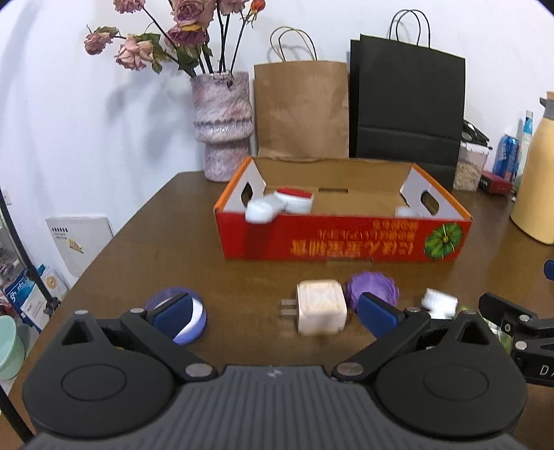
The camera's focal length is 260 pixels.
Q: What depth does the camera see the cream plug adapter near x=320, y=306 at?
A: approximately 21.7cm
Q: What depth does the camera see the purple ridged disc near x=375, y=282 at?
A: approximately 25.5cm
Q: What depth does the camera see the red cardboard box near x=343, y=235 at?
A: approximately 29.0cm
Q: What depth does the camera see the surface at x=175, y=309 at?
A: approximately 11.4cm
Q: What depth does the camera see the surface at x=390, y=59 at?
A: approximately 39.4cm
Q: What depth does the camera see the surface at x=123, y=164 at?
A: approximately 66.9cm
